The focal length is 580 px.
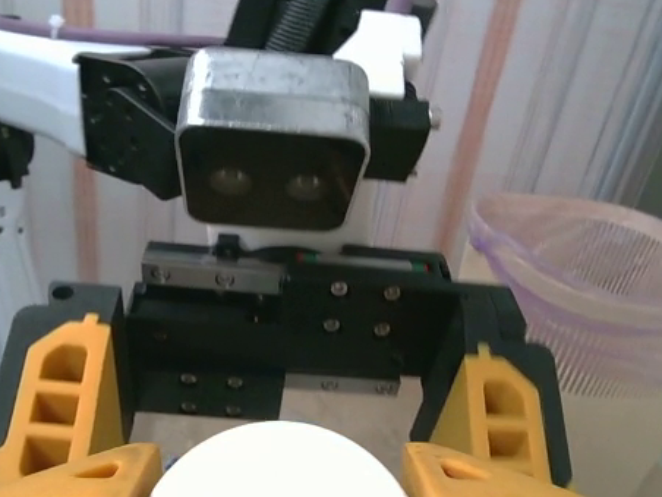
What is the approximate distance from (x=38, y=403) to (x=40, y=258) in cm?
73.2

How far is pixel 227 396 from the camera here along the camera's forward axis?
0.195 meters

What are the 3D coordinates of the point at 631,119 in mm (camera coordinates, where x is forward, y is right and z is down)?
(862, 427, -183)

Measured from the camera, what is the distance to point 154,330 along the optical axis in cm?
18.0

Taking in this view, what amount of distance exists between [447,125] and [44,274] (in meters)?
0.607

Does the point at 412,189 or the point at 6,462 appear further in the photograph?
the point at 412,189

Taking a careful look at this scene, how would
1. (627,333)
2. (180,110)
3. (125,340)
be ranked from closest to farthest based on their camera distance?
(180,110), (125,340), (627,333)

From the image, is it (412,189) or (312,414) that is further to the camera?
(412,189)

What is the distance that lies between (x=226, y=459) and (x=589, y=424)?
1.824ft

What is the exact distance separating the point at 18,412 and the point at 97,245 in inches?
27.95

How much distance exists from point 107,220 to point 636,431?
2.194 feet

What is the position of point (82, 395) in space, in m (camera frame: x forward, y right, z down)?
(0.135, -0.061, 0.036)

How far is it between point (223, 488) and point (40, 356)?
0.285 feet

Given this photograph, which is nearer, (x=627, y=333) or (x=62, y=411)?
(x=62, y=411)

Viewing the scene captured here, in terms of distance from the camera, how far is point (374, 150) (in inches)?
5.46

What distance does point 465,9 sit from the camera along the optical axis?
2.467 ft

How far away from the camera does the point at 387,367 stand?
0.194m

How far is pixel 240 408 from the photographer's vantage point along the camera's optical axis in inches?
7.78

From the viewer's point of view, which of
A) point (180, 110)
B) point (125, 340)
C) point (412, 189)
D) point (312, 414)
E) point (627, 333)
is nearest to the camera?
point (180, 110)

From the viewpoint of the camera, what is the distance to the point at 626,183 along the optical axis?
34.89 inches

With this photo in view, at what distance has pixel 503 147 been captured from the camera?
33.44 inches

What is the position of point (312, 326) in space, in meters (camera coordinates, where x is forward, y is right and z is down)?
(0.180, -0.006, 0.024)

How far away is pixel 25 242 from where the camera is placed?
1.472ft
